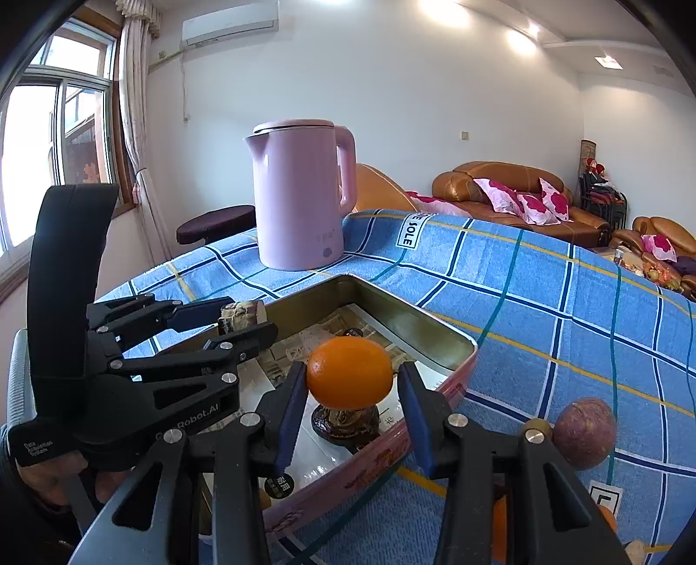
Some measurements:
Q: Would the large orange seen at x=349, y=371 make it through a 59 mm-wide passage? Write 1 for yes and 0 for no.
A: 1
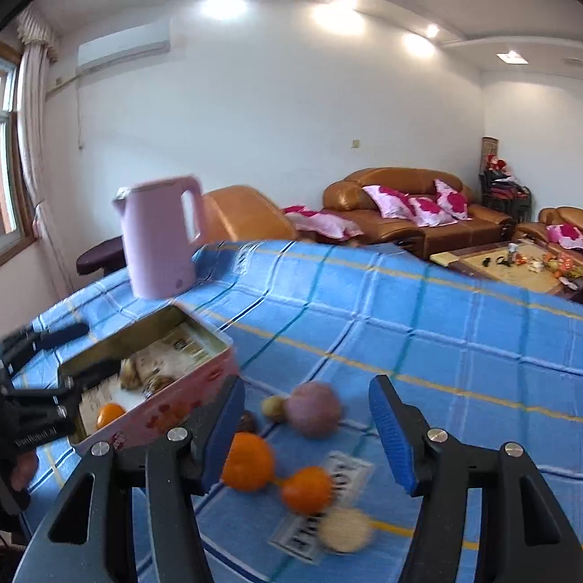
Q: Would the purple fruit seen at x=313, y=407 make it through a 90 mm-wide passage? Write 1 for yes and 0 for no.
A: 1
